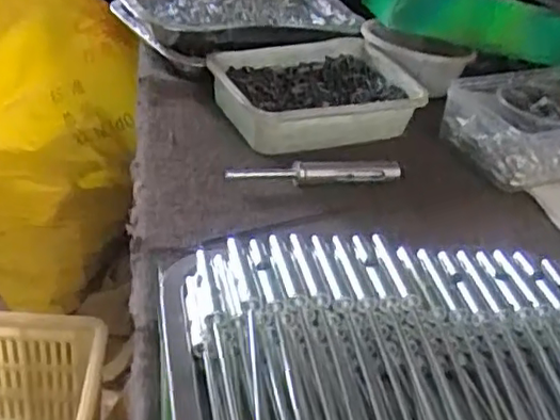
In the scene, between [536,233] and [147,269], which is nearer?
[147,269]

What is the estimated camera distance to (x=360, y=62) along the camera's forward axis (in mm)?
676

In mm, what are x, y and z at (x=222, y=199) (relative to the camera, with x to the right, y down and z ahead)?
(-44, -8, 504)

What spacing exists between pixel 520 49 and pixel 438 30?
84 millimetres

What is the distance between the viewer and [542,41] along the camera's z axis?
691 mm

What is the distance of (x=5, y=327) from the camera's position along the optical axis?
0.79 metres

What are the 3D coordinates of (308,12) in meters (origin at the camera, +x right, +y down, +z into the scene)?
(0.034, -0.237, 0.788)

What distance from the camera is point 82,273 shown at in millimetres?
1147

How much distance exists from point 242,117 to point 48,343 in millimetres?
443

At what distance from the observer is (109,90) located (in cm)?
117.5

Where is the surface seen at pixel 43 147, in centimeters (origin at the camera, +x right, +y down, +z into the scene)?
(-41.2, -10.8, 112.2)

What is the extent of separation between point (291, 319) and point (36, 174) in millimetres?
830

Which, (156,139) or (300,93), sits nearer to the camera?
(156,139)

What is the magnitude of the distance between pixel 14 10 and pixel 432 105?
71.0 cm

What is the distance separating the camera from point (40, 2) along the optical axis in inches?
41.38

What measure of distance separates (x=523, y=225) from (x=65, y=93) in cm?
85.7

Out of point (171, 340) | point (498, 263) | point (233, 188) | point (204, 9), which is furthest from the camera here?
point (204, 9)

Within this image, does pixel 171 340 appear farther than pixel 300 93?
No

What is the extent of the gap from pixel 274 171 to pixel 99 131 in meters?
0.70

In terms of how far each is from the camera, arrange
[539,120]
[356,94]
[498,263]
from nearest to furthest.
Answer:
[498,263] < [539,120] < [356,94]

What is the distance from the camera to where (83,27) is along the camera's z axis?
1107mm

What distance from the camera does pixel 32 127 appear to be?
3.666 feet

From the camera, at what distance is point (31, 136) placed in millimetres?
1117
